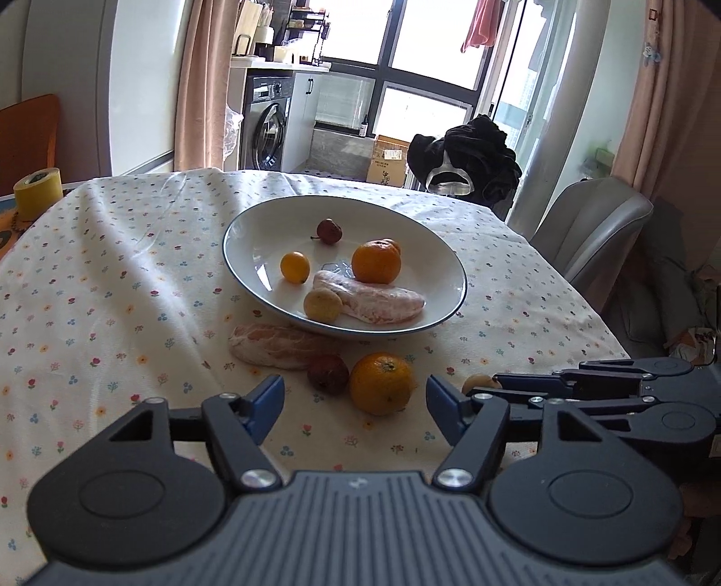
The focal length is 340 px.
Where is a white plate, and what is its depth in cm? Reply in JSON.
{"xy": [271, 228], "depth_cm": 30.3}
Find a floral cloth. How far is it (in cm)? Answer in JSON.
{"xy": [121, 302], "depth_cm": 21.5}
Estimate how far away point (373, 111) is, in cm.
246.7
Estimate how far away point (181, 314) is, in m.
0.22
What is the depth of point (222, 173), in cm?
42.4
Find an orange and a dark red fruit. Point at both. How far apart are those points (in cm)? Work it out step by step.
Orange: at (381, 379), depth ~ 18.4 cm
Dark red fruit: at (329, 375), depth ~ 19.4 cm
Gap in the image plane ~ 3.0 cm
Depth gap = 19.4 - 18.4 = 1.0 cm
Total distance = sqrt(gap in the image plane**2 + depth gap**2) = sqrt(3.0**2 + 1.0**2) = 3.2 cm
